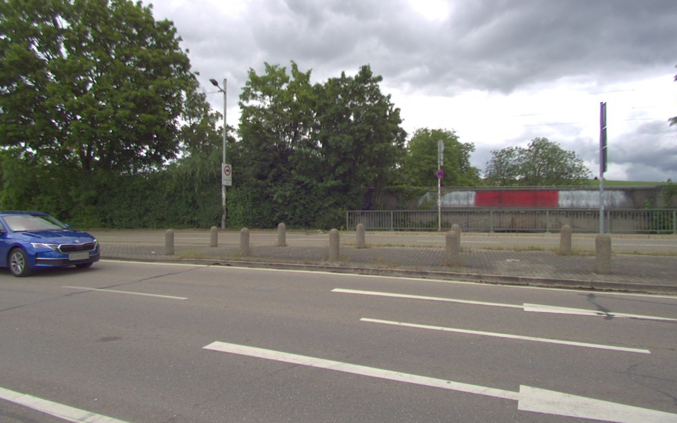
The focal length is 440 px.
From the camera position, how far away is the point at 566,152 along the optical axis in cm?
5132

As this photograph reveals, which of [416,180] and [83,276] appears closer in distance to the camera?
[83,276]

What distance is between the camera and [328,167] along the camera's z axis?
2882 cm

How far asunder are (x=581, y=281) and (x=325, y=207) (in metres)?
16.2

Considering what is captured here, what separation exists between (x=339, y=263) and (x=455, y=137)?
139 ft

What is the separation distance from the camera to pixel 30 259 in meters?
9.32

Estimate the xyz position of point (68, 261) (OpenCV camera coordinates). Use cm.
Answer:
(-644, 115, 1016)

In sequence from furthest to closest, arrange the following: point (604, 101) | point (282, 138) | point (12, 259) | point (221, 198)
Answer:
point (282, 138) > point (221, 198) > point (604, 101) > point (12, 259)

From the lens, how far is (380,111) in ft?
75.4

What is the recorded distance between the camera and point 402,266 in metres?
9.54

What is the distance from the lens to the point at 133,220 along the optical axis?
1077 inches

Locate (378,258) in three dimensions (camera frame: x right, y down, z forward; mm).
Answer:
(947, 1083, 10847)

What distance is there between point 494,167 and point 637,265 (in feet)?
145

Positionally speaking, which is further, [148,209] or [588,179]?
[588,179]

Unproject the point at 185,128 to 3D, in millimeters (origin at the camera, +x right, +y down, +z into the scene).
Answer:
(-9556, -5058, 27084)

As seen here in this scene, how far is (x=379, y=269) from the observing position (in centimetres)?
935

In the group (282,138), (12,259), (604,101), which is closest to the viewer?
(12,259)

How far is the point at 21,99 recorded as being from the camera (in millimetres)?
23072

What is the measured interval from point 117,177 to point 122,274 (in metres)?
20.2

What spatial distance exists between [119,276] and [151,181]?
1964cm

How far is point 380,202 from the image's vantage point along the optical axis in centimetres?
2881

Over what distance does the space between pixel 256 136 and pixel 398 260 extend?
1594 centimetres

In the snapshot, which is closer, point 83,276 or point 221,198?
point 83,276
